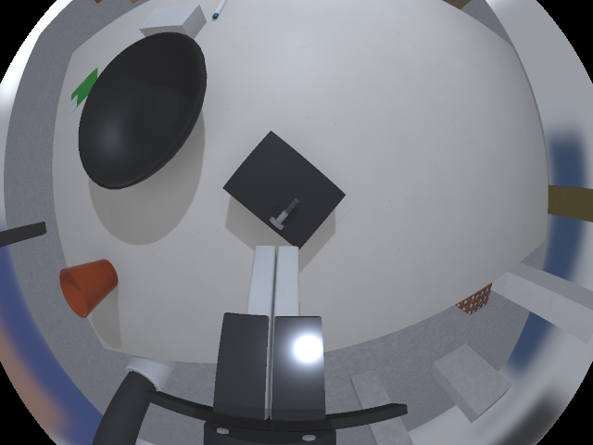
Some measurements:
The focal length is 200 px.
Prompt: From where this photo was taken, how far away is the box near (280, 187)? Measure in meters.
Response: 0.188m

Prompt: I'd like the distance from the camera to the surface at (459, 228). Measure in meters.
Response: 0.258m

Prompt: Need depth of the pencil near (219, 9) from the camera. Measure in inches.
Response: 6.7in

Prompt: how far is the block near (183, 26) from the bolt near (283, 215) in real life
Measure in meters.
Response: 0.287m

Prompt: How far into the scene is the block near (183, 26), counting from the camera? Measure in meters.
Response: 0.147m

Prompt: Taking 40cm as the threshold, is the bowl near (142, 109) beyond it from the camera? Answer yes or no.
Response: No

